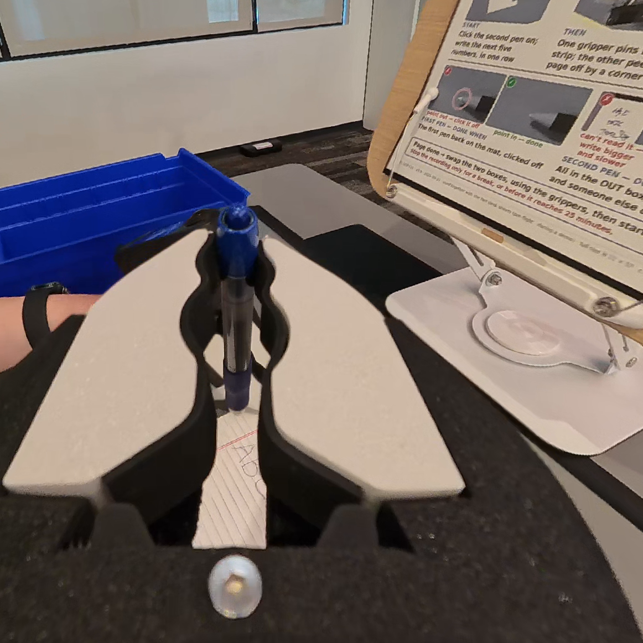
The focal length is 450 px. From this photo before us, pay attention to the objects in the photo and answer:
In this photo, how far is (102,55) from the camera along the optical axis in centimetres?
225.1

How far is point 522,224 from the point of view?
1.114 ft

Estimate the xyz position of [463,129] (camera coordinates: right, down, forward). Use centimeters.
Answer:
(10.8, -15.9, 37.5)

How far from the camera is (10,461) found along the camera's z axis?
60 millimetres

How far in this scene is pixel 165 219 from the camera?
17.34 inches

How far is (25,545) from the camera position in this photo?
0.052m

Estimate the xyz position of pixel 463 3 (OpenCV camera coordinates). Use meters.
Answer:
(0.112, -0.265, 0.371)

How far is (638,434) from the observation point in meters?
0.406

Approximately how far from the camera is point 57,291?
364mm

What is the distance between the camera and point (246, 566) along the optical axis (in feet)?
0.174

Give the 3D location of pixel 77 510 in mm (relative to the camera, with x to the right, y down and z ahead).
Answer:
(-33, 25, 57)

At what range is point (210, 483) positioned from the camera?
33.1cm
